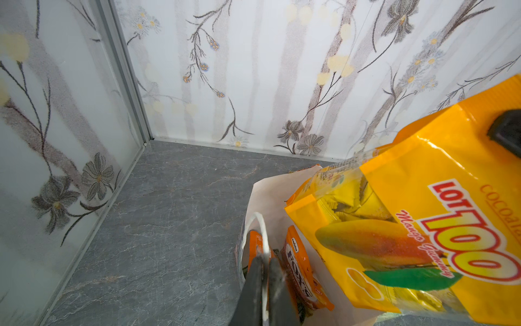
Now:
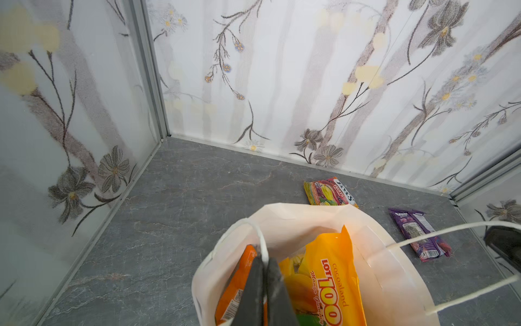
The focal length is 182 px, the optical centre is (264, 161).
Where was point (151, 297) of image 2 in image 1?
[147, 294]
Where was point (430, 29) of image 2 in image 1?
[390, 18]
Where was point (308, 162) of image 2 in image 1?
[292, 152]
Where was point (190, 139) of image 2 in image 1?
[174, 140]
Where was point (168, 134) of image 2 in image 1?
[151, 138]
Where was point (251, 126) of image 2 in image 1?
[233, 123]
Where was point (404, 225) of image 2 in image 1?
hidden
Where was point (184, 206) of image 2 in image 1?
[174, 205]
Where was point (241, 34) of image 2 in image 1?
[215, 33]
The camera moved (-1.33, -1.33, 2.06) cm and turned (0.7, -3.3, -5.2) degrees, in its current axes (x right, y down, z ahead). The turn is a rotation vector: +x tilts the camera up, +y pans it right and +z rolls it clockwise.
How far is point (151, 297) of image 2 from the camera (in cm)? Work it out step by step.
Same point in image 1: (147, 294)
Lens distortion: small, but non-square pixels can throw off triangulation
Depth by eye ≈ 33.3 cm
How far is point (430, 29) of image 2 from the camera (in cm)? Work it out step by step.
Same point in image 1: (390, 18)
Lens distortion: small, but non-square pixels can throw off triangulation
Depth by eye ≈ 41.8 cm
